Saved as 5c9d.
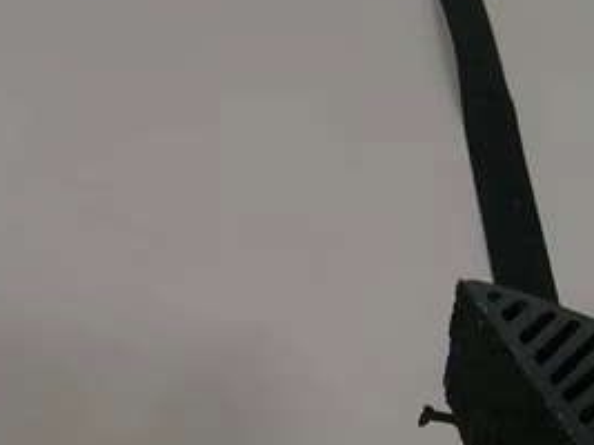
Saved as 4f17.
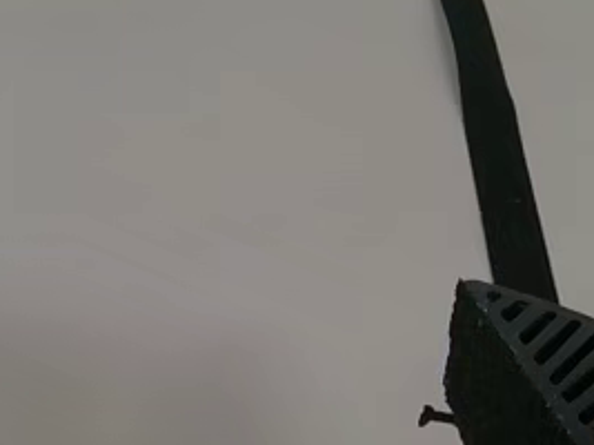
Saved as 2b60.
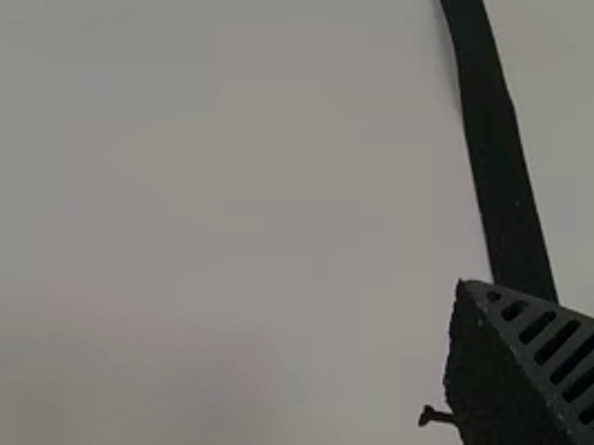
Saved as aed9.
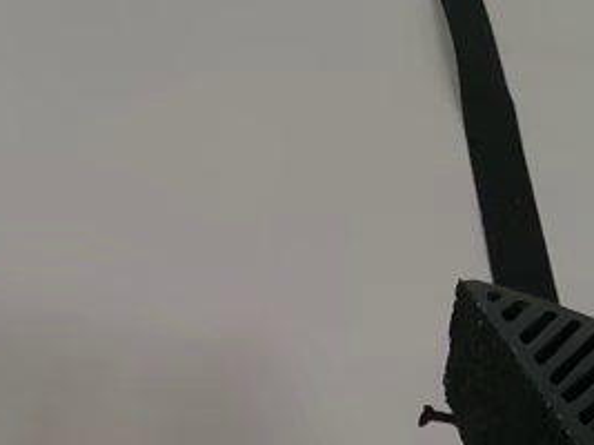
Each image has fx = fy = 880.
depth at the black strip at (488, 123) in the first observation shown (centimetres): 42.8
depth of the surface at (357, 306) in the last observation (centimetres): 34.8
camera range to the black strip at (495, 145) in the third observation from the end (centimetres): 41.8
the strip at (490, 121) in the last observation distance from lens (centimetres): 43.0
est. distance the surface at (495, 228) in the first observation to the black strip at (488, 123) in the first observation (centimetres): 6.8
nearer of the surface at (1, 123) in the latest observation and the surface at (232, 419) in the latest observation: surface at (232, 419) in the latest observation
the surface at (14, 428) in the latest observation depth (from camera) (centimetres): 29.7
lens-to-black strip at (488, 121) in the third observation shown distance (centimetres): 43.0
